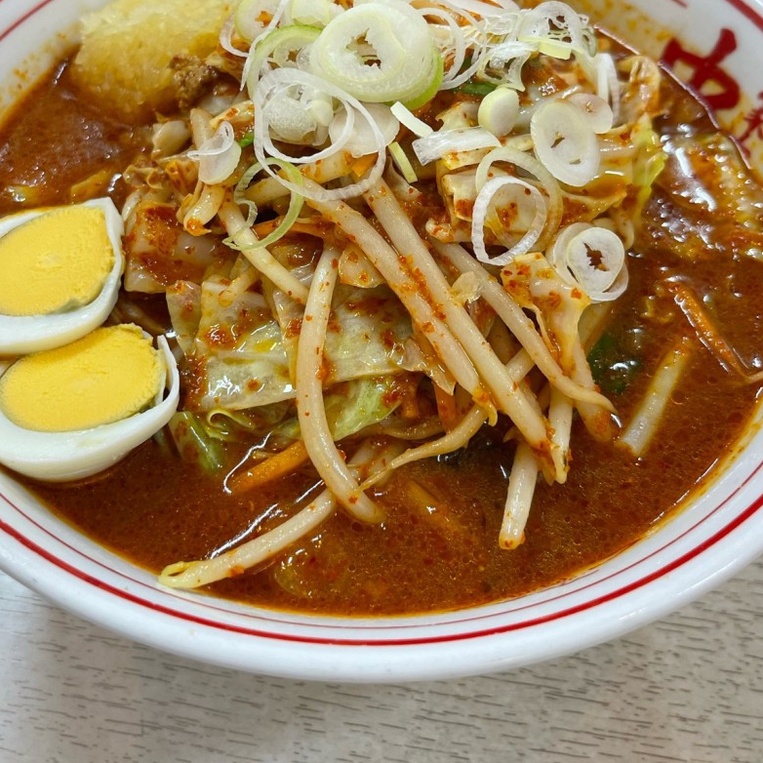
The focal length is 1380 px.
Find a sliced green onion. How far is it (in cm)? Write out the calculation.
Position in the image: (379, 54)
Edge pixels: (313, 42), (438, 64)
Apparent size = √((438 − 313)² + (64 − 42)²) = 127 px
Physical size ≈ 2.9 cm
Distance from the camera = focal length × physical size / apparent size = 1380 × 2.9 / 127 = 31.5 cm
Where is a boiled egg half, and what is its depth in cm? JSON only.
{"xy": [76, 403], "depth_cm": 30.4}
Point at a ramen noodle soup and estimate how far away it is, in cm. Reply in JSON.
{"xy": [361, 280], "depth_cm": 31.8}
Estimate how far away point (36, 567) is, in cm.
27.2
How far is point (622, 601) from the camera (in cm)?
26.8
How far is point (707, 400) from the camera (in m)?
0.326
